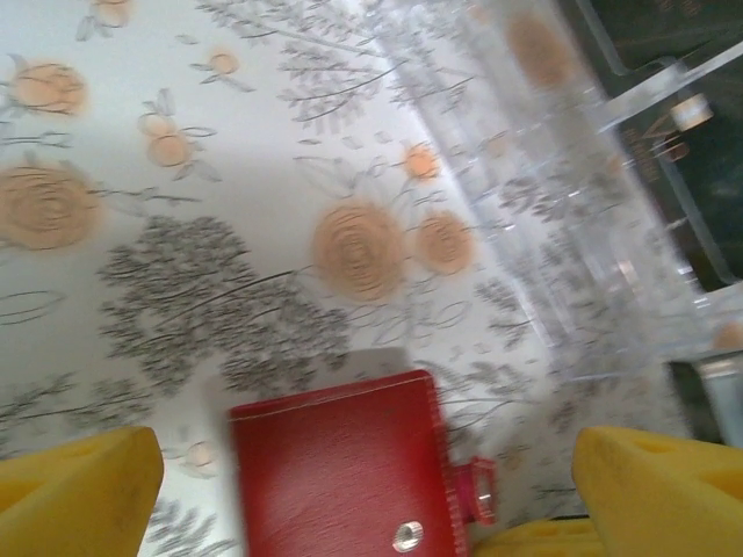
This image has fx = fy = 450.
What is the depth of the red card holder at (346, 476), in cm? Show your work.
Real span ≈ 7.2 cm
Edges: (239, 487), (448, 462)
Span in pixels = √((448 − 239)² + (487 − 462)²) = 210 px
Distance = focal length × real span / span in pixels = 450 × 7.2 / 210 = 15.4 cm
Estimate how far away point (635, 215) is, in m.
0.27
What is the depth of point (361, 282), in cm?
18.0
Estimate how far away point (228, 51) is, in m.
0.17
